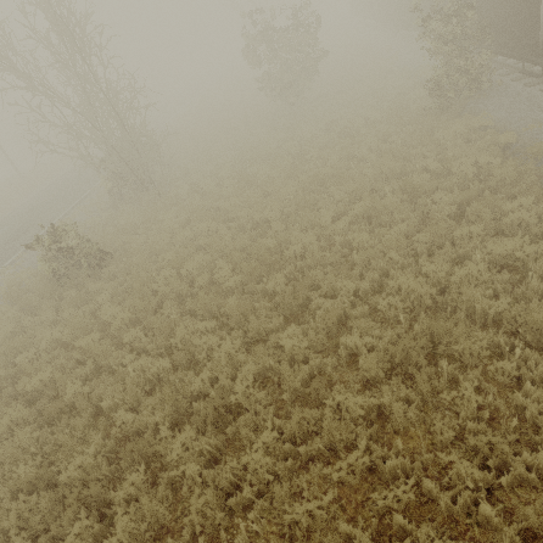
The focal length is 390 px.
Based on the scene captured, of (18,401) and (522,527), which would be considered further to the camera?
(18,401)

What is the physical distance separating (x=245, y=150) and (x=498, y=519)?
16.9 meters

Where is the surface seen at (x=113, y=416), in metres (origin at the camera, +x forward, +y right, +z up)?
(7.33, -3.08, -2.81)

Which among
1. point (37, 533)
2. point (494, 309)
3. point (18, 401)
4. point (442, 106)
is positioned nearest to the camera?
point (37, 533)

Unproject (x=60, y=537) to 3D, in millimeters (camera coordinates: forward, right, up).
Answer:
(5785, -3277, -4104)

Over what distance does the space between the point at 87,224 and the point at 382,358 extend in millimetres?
15925

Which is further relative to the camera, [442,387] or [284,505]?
[442,387]

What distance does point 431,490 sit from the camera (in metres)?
4.99

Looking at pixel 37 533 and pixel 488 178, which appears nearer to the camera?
pixel 37 533

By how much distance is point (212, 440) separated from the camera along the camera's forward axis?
6.05 metres

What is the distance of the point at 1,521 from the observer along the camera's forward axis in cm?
587

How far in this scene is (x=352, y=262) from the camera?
9446 millimetres

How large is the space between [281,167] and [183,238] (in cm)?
472

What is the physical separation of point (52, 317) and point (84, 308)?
4.04 feet

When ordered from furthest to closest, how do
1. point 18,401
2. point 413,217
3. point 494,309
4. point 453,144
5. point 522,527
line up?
point 453,144 > point 413,217 > point 18,401 > point 494,309 > point 522,527

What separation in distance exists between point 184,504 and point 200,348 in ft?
9.58

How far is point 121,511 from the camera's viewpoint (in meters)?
5.37

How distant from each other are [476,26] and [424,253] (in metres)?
10.7

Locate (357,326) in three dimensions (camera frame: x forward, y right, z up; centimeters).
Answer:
(757, 157, -103)

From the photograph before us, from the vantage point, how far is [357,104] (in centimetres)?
1929

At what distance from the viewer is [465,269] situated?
7763 mm

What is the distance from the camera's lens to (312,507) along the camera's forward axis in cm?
465

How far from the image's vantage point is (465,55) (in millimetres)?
13759
